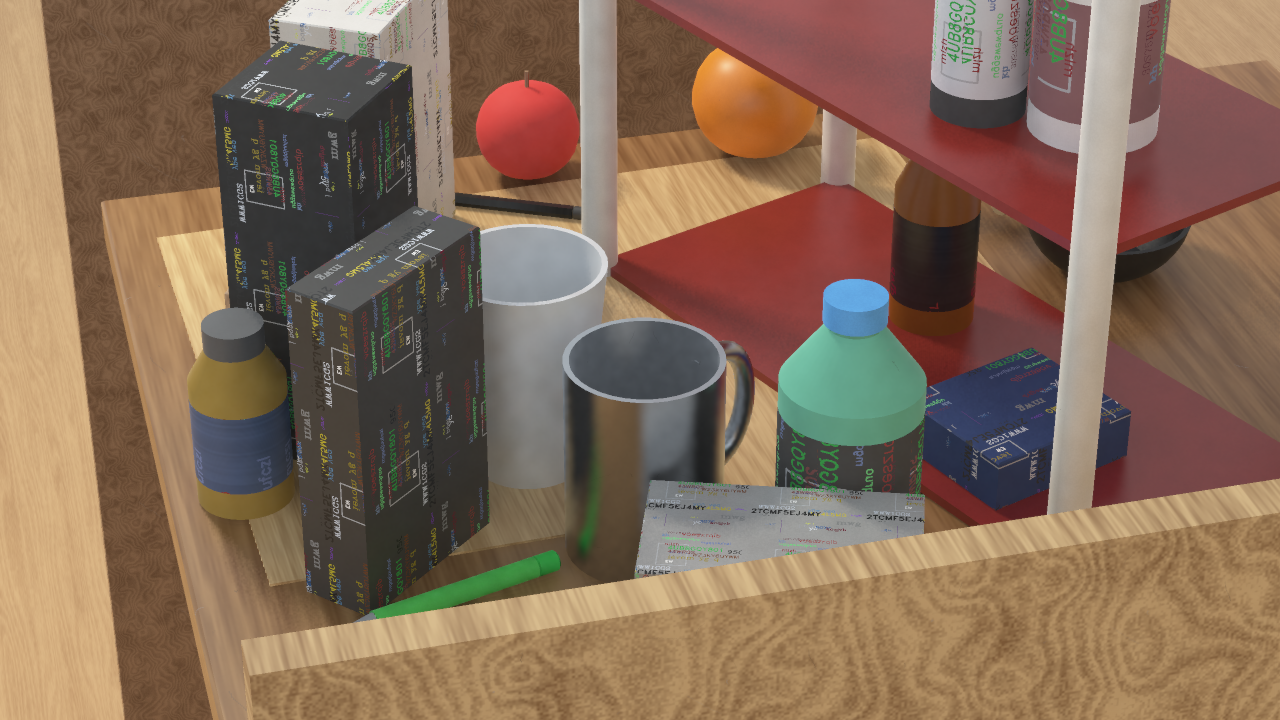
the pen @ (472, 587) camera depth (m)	1.37
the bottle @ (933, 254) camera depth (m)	1.54
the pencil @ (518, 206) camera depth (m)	1.69
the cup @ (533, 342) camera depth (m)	1.40
